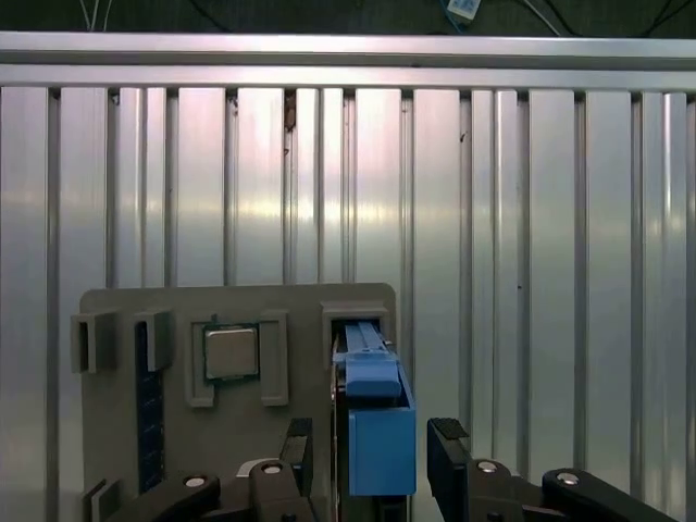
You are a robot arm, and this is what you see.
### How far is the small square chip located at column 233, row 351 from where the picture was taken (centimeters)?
27.3

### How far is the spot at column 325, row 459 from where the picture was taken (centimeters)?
28.1

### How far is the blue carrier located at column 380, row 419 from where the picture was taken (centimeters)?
13.2

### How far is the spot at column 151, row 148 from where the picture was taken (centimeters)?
29.0

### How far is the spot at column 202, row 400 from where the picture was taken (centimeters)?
27.0

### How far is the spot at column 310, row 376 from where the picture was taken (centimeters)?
28.2

